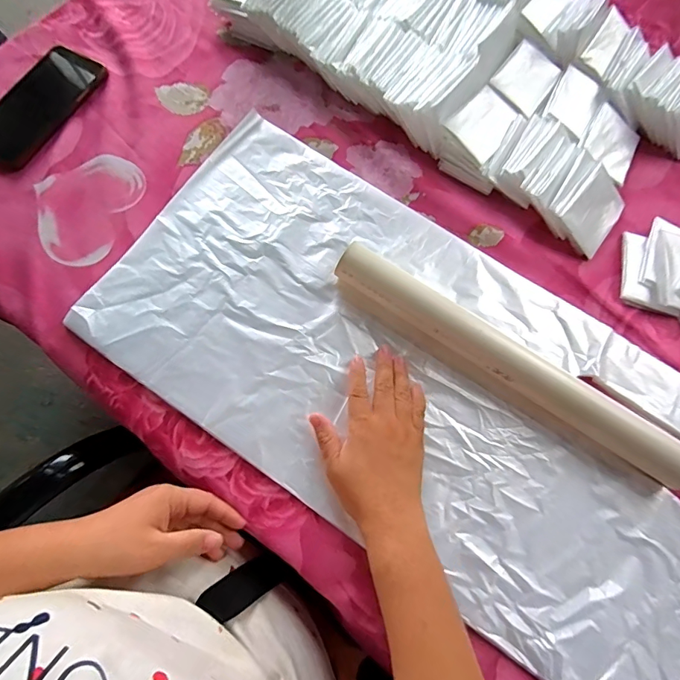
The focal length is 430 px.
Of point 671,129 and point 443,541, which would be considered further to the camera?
point 671,129

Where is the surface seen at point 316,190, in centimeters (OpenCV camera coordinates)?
(-2.6, -16.2, 46.7)

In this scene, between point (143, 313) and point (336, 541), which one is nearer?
point (336, 541)

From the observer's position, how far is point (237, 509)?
0.382m

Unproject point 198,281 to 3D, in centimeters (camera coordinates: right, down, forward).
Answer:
(-14.3, -5.9, 43.2)

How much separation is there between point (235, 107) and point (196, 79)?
6.2 cm

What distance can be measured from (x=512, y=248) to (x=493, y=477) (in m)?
0.235

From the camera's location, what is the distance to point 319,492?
380 mm

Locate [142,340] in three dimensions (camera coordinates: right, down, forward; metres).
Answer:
(-0.189, 0.000, 0.411)

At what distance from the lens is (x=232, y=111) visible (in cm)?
49.3

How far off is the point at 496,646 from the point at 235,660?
0.690ft

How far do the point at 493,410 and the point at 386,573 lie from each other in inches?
7.00

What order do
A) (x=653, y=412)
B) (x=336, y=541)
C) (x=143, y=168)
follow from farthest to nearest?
1. (x=143, y=168)
2. (x=653, y=412)
3. (x=336, y=541)

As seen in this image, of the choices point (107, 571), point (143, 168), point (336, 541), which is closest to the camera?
point (107, 571)

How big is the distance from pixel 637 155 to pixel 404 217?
287 millimetres

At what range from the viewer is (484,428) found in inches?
16.07

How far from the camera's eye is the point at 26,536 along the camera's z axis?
307mm

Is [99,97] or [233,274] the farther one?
[99,97]

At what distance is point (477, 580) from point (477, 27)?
0.556 m

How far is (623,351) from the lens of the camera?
1.426ft

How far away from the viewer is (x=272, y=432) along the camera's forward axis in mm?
395

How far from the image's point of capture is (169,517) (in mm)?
342

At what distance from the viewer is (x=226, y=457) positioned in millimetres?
394
